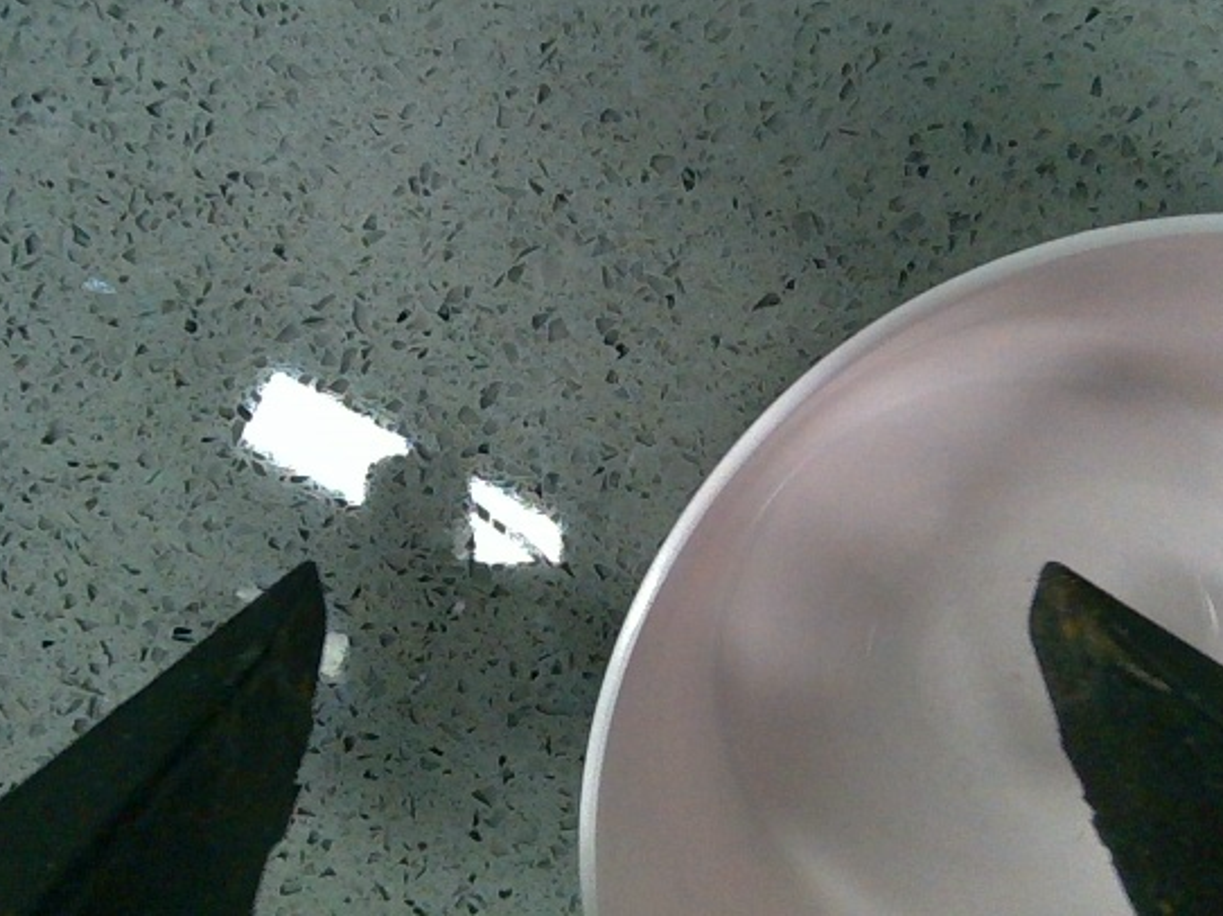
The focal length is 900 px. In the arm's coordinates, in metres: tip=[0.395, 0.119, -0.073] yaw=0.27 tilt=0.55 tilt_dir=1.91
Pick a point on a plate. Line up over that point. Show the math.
Plate: pixel (824, 734)
Going straight down, the gripper lands at: (658, 587)
Error right in the image ~ 0.024 m
Error up in the image ~ -0.024 m
Image right, in the arm's axes = (cos(yaw), sin(yaw)) = (cos(0.27), sin(0.27)) = (0.964, 0.267)
Image up, in the arm's axes = (-sin(yaw), cos(yaw)) = (-0.267, 0.964)
Move = error right * image right + error up * image up = 0.024 * (0.964, 0.267) + (-0.024) * (-0.267, 0.964) = (0.030, -0.017) m
Goal = tip + move = (0.395, 0.119) + (0.030, -0.017) = (0.425, 0.102) m
Length of the move = sqrt(0.030**2 + (-0.017)**2) = 0.034 m
Already lined up (within 0.02 m)? 0.034 >= 0.02, so no
